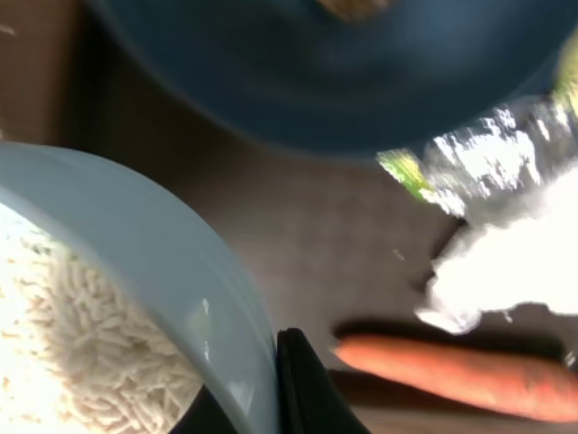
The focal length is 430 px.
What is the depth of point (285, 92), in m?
0.182
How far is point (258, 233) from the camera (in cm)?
20.1
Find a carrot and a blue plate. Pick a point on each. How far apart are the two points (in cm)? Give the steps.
Carrot: at (519, 386), depth ~ 20.5 cm
Blue plate: at (315, 83), depth ~ 18.6 cm
Gap in the image plane ~ 17.5 cm
Depth gap = 20.5 - 18.6 = 1.9 cm
Distance = sqrt(gap in the image plane**2 + depth gap**2) = sqrt(17.5**2 + 1.9**2) = 17.6 cm
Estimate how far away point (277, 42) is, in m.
0.183
